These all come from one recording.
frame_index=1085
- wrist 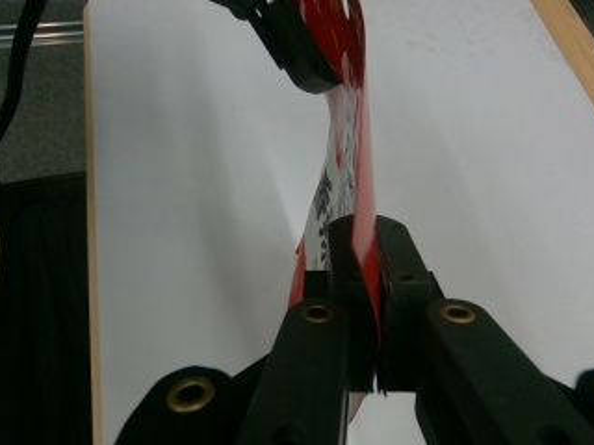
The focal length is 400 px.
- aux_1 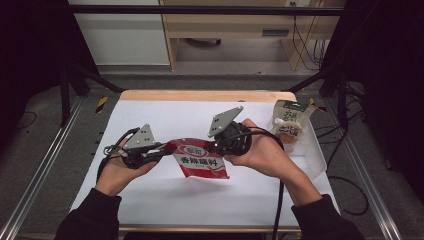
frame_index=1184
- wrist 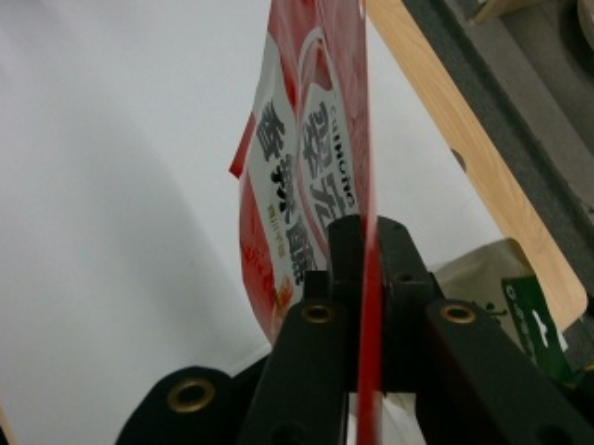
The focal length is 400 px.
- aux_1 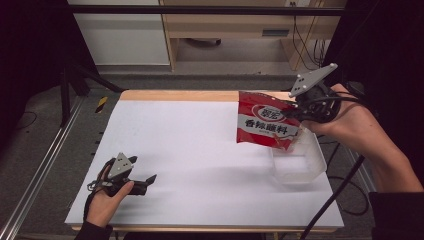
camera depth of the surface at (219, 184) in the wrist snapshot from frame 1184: 400 mm.
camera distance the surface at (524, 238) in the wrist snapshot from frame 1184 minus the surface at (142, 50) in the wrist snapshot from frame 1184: 71 mm.
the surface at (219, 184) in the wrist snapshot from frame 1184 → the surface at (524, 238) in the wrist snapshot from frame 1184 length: 381 mm.
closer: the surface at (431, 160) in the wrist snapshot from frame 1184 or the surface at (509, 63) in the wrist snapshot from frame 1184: The surface at (431, 160) in the wrist snapshot from frame 1184.
